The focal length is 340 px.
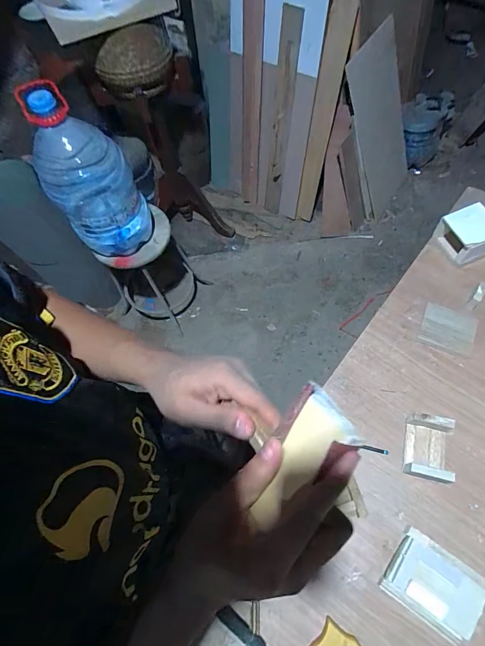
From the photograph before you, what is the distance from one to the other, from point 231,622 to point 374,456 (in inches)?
14.63

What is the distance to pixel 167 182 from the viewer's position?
175.1 cm

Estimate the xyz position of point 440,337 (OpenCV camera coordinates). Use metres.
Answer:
(0.441, 0.034, 0.713)

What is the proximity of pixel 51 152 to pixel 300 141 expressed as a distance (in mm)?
1062

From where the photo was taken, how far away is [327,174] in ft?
5.402

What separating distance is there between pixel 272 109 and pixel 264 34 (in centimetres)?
24.1

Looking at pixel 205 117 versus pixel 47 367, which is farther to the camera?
pixel 205 117

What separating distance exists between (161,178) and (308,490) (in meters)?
1.792

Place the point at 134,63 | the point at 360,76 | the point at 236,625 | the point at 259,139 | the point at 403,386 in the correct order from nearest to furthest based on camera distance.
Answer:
the point at 236,625 → the point at 403,386 → the point at 134,63 → the point at 360,76 → the point at 259,139

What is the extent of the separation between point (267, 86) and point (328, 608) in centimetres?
174.8

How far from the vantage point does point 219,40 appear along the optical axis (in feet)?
4.936

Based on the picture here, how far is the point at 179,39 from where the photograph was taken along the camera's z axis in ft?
5.134

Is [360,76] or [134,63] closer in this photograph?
[134,63]

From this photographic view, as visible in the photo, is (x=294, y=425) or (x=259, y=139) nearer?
(x=294, y=425)

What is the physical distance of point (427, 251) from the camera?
0.828m

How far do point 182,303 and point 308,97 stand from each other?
1.031 meters

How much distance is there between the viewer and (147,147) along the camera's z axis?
169.4cm

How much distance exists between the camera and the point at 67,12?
1033 millimetres

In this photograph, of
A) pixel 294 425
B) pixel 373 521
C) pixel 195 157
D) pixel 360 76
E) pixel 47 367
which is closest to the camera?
pixel 294 425

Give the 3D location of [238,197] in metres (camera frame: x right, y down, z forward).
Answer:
(-0.002, -0.642, 1.852)

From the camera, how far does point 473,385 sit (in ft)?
2.160

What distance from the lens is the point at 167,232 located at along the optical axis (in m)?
1.281

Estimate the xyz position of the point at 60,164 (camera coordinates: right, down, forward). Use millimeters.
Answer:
(-449, -392, 950)
